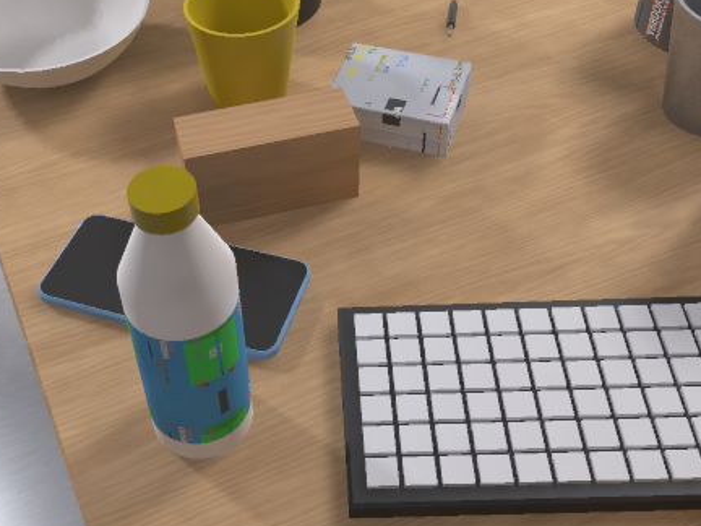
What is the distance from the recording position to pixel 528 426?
20.05 inches

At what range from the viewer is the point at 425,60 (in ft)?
2.309

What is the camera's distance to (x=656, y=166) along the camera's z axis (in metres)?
0.672

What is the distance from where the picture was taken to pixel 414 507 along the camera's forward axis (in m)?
0.482

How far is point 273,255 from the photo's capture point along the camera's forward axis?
60.1cm

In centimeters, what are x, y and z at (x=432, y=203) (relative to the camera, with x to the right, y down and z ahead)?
(5.4, -4.0, 64.6)

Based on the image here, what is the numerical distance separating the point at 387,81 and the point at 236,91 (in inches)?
4.29

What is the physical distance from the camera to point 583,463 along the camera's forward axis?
495 millimetres

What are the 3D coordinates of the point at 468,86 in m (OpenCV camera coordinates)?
(0.086, -0.130, 0.708)

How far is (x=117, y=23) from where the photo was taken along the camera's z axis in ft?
2.522

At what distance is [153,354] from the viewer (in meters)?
0.447

